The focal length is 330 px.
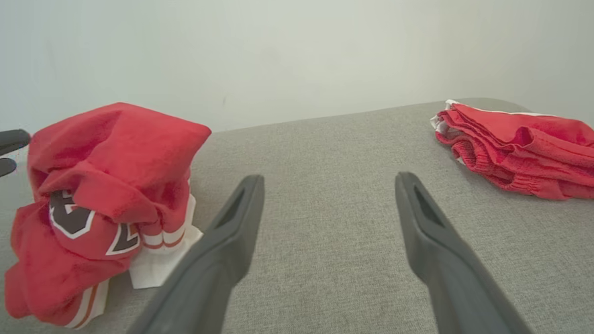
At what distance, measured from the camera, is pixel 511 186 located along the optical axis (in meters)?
0.250

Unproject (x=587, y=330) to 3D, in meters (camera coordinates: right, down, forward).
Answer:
(0.170, 0.097, 0.164)

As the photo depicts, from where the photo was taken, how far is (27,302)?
0.635ft

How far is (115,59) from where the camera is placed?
0.625 m

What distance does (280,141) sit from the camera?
0.422 metres

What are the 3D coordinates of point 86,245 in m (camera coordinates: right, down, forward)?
(-0.122, 0.046, 0.204)

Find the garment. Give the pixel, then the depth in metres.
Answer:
(106, 190), 0.202 metres

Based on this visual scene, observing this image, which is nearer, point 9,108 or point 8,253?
point 8,253

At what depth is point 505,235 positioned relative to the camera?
229mm

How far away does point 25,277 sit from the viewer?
199 mm

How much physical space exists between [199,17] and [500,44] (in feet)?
1.835

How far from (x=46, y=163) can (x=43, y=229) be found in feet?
0.168

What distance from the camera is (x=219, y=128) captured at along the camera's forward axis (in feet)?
2.235

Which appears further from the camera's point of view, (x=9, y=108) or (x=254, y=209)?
(x=9, y=108)

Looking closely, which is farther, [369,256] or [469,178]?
[469,178]

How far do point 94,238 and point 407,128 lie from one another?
340 millimetres

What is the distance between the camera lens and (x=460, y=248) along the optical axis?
7.4 centimetres

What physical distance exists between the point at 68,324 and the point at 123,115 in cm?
13.5
